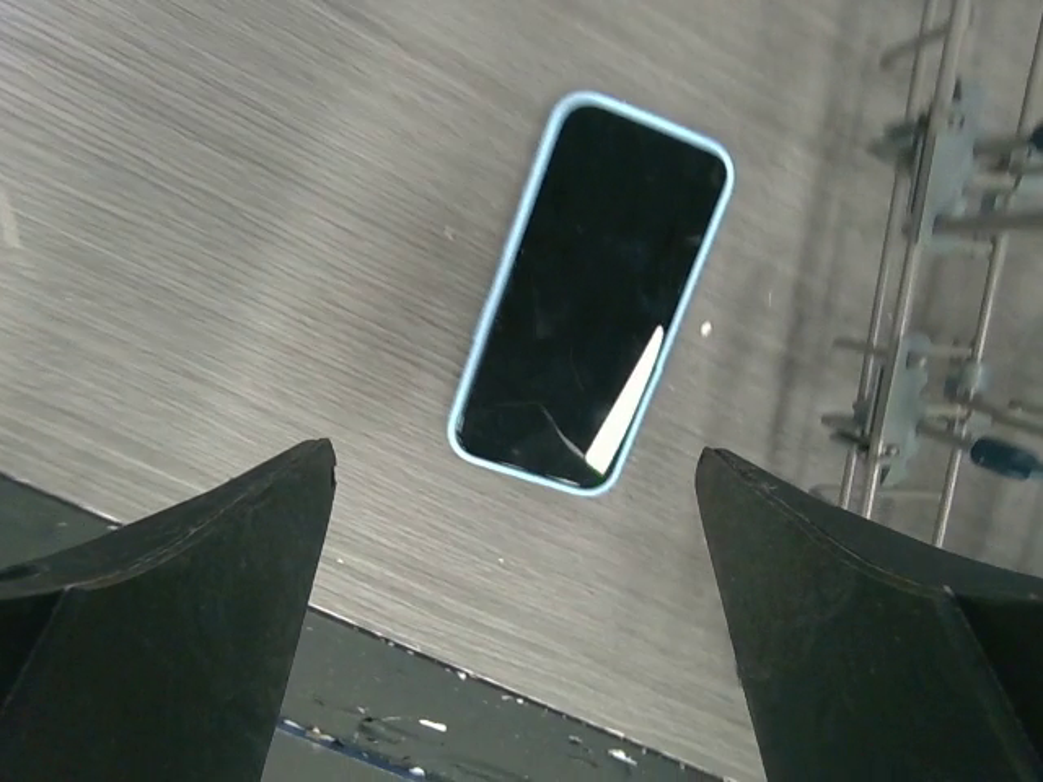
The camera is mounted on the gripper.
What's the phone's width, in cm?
8

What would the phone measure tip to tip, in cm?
15

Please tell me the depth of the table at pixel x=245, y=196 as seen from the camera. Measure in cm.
25

